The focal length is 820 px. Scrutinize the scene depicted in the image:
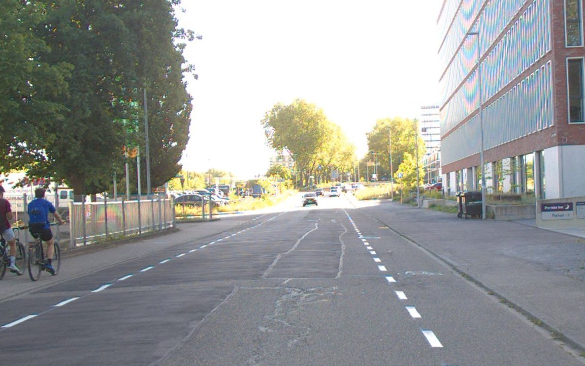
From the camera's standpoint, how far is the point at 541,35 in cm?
4001

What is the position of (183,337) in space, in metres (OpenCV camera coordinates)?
(-1.15, 1.55, 8.74)

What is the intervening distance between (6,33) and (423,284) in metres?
12.4

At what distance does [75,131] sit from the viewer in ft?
80.7

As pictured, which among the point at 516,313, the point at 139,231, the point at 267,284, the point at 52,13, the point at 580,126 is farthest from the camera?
the point at 580,126

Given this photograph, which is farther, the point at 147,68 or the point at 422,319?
the point at 147,68

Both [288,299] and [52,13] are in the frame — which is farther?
[52,13]

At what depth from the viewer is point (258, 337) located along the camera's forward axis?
875 centimetres

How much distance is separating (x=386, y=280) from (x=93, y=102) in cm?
1526

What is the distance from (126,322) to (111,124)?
710 inches

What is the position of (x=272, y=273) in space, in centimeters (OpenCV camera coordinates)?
(-37, 162, 1554)

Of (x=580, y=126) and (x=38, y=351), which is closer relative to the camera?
(x=38, y=351)

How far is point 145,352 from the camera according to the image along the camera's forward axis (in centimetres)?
799

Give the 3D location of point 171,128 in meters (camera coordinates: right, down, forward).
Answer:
(-7.79, -3.33, 53.74)

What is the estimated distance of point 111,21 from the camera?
25.2 meters

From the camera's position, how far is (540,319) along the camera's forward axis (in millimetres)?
9862

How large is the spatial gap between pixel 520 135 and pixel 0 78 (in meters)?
34.1

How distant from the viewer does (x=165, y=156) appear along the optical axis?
5317cm

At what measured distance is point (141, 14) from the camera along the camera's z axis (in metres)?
25.9

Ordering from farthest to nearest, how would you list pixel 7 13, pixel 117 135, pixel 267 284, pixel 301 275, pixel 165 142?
pixel 165 142
pixel 117 135
pixel 7 13
pixel 301 275
pixel 267 284

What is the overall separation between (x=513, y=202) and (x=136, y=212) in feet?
56.8

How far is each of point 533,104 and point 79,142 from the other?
86.5 ft

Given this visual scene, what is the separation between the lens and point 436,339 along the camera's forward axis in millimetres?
8470
